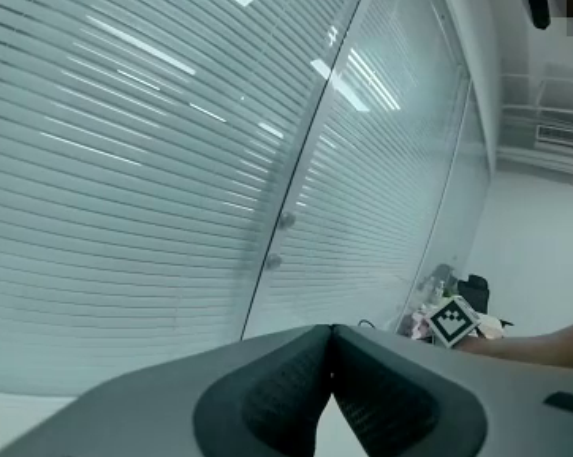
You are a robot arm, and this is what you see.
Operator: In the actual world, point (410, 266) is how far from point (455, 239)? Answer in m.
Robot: 1.215
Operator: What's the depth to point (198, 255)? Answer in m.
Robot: 0.492
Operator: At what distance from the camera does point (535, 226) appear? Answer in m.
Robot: 2.668
